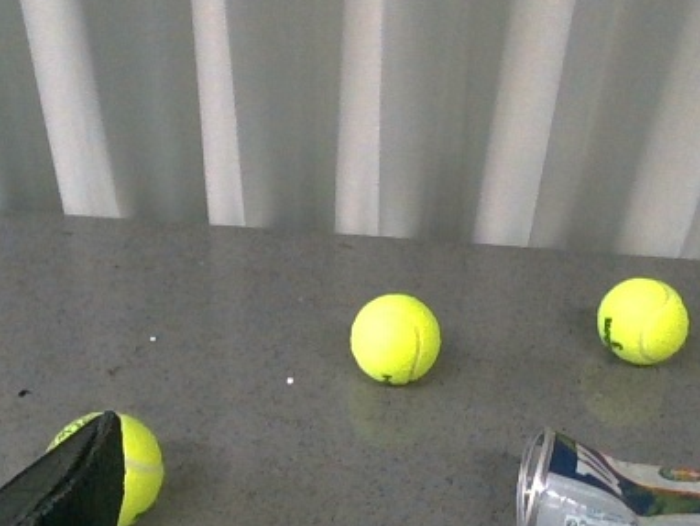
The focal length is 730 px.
Pick the farther one: the can near (625, 512) or pixel (176, 66).
Pixel (176, 66)

Let me know the depth of pixel (453, 230). In centimetres, please.
77.5 centimeters

Of pixel (202, 367) and pixel (68, 85), which sits deeper in the scene?
Pixel (68, 85)

Tell me if pixel (21, 409) is farther away than pixel (229, 310).
No

